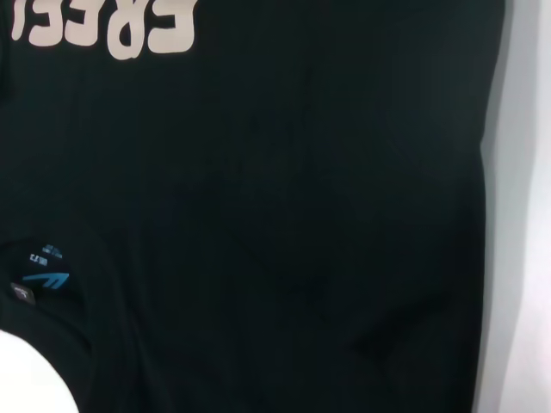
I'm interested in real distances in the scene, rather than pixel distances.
Pixel (406, 271) and pixel (354, 226) are 3.0 cm apart.
The distance from the camera to the shirt near (300, 216) is 24.1 cm.
The distance between the lens and pixel (265, 397) is 24.1 cm.
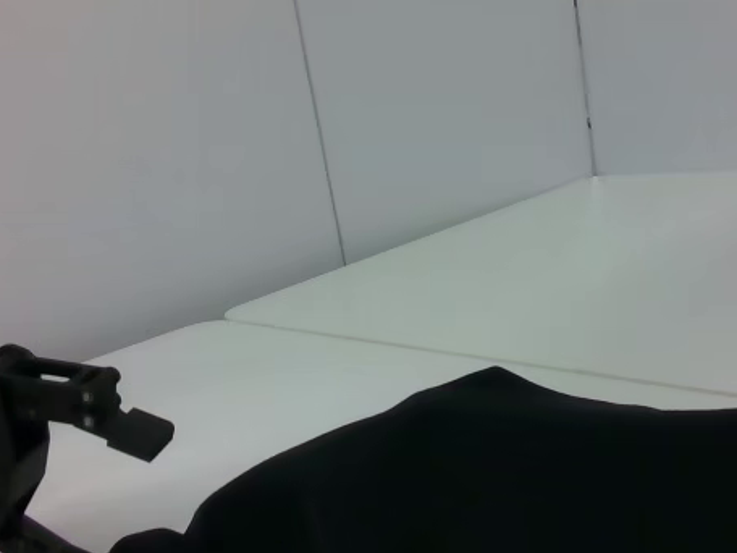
Pixel (471, 299) and the shirt near (540, 534) are 40.6 cm apart.
The distance from the camera to the shirt near (540, 534) is 39.4 cm.
The distance between the lens and pixel (417, 168) is 109.7 cm.
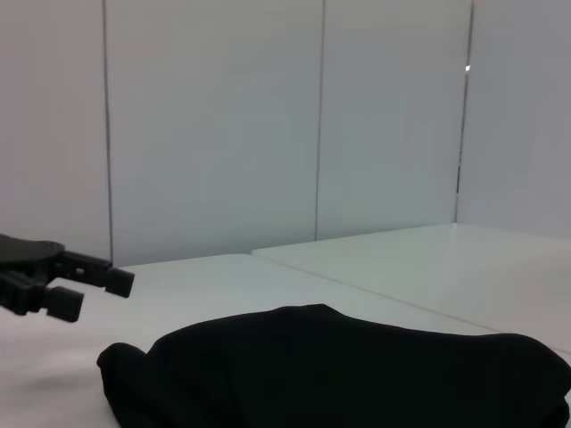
Pixel (138, 105) and the black shirt near (339, 366) are 57.1 cm apart.
The distance from the camera to the black shirt near (339, 366) is 45.1 cm.
The distance between the lens and pixel (19, 224) is 78.6 cm.
